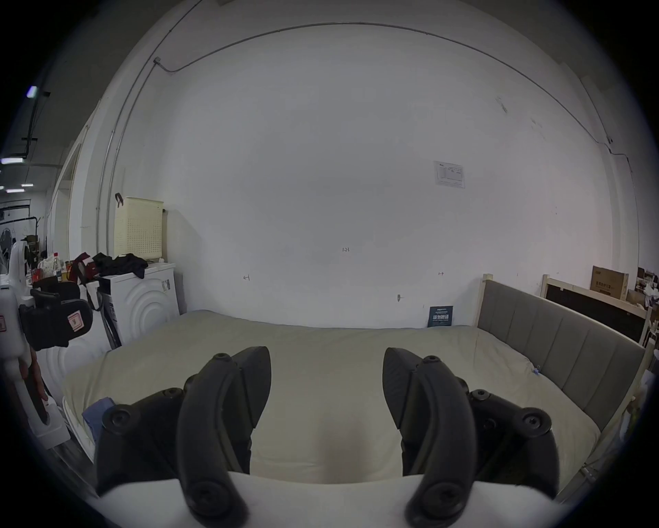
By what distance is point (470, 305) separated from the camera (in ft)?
3.593

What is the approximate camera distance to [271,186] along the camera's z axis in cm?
111.9

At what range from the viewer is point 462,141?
3.163 feet

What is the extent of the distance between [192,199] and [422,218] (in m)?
1.603

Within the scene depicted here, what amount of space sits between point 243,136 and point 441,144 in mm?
1344

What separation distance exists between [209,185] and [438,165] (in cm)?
156.4

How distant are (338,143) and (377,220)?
0.536m

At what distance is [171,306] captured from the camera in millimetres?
1093

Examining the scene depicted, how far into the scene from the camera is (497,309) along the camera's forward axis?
2.720 feet

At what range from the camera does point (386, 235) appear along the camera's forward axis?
1101 millimetres

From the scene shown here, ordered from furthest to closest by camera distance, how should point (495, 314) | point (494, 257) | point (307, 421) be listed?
1. point (494, 257)
2. point (495, 314)
3. point (307, 421)

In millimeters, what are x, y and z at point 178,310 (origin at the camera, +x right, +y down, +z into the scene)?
(-1182, 357, 1203)

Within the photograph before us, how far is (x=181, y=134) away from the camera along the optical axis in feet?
3.680

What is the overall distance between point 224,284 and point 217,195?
2.029ft

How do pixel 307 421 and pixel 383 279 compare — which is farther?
pixel 383 279

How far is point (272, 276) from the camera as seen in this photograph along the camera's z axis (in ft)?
3.887

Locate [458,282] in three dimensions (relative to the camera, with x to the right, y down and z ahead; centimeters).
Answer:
(83.7, 11.9, 109.0)

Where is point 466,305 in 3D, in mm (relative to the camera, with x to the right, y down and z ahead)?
(930, 275, 1097)

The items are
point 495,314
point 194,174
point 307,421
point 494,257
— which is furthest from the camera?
point 194,174

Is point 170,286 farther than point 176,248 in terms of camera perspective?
No

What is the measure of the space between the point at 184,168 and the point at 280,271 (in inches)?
46.51

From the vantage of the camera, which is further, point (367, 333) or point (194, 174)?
point (194, 174)

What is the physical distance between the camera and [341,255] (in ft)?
3.725
